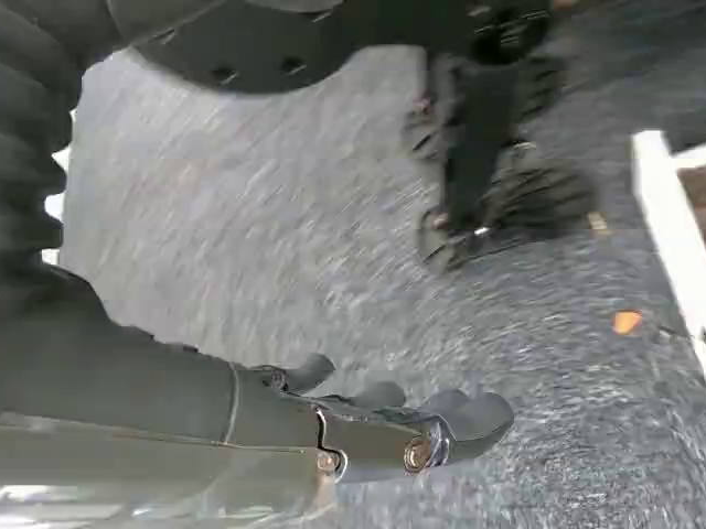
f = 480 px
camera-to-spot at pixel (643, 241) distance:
60 centimetres
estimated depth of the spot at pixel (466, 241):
73 centimetres
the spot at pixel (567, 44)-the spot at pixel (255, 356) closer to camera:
The spot at pixel (567, 44)
